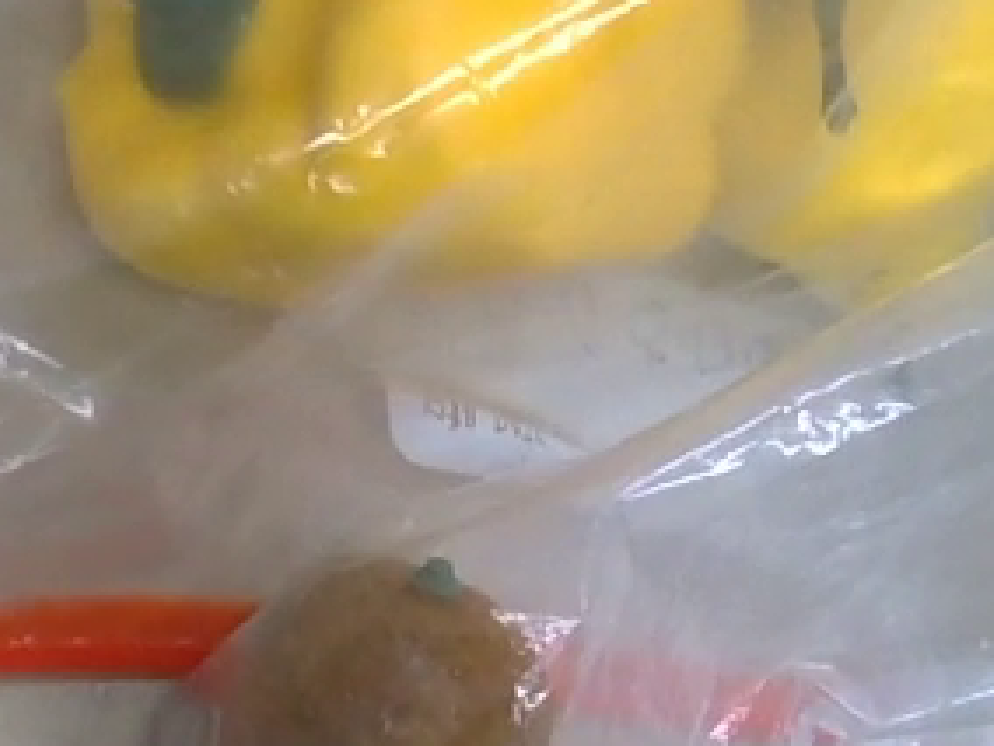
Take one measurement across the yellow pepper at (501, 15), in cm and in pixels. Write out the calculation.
True span: about 8.8 cm
Opposite edges: (89, 15), (743, 15)
Apparent span = 743 - 89 = 654 px
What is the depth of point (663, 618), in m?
0.25
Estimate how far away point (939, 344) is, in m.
0.29
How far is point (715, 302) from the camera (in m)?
0.26
